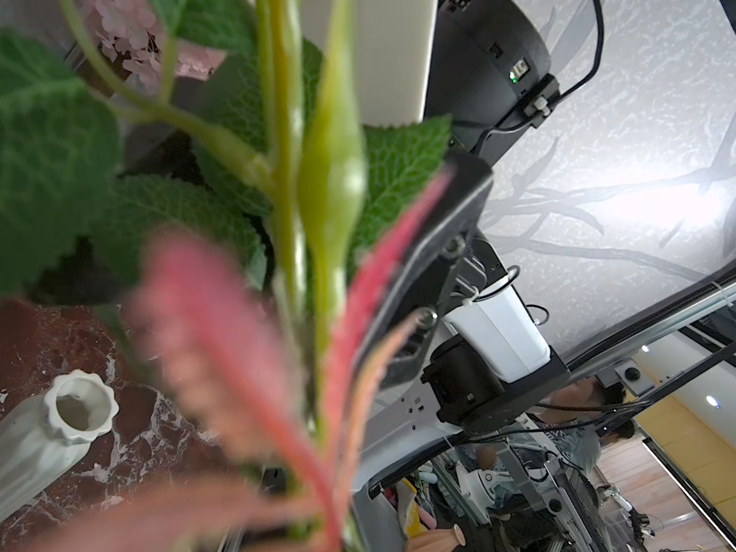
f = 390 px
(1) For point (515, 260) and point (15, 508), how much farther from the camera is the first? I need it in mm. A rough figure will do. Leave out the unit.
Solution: 532
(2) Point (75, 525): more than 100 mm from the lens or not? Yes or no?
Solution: yes
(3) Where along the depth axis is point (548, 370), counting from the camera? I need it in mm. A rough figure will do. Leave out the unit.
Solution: 424
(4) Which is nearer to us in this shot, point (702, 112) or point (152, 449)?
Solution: point (152, 449)
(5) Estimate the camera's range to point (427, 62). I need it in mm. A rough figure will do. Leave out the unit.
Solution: 126
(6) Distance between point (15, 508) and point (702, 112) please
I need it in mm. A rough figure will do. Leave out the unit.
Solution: 1021
